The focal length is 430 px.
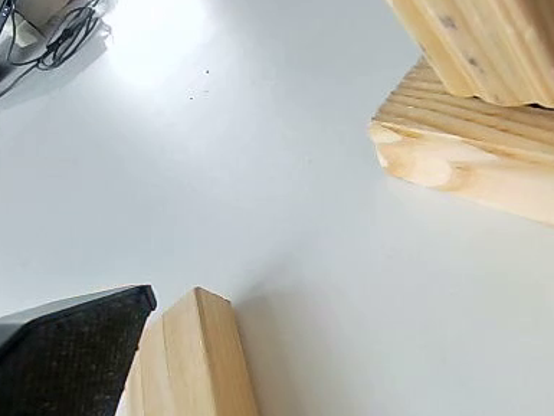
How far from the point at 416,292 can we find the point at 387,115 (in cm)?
6.4

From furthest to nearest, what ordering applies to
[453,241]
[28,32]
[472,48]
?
[28,32], [453,241], [472,48]

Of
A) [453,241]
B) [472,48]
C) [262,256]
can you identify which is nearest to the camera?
[472,48]

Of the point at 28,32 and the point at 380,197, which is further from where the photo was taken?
the point at 28,32

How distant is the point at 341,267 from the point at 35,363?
114mm

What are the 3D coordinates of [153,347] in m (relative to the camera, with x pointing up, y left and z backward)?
(-0.051, 0.045, -0.164)

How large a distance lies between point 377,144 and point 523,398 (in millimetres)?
104

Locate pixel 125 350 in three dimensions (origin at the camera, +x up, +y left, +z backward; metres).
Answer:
(-0.029, 0.030, -0.091)

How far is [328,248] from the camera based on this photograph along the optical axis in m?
0.175

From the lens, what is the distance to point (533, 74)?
10.5 cm

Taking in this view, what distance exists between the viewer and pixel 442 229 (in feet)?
0.495

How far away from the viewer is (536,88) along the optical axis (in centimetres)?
10.9

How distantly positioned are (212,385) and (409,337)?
0.065 meters

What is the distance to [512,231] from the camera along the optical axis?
0.134 m

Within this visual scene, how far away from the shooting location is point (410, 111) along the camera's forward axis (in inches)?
5.98

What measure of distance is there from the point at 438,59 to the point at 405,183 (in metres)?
0.059

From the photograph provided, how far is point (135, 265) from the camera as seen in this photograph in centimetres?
24.7

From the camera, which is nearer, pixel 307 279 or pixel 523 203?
pixel 523 203

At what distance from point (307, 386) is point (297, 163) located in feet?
0.387

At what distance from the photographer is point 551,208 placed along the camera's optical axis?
12.1 centimetres

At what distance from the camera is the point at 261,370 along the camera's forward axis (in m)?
0.154

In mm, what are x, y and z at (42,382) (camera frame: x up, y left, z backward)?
(-26, 34, -69)

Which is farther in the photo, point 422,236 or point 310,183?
point 310,183
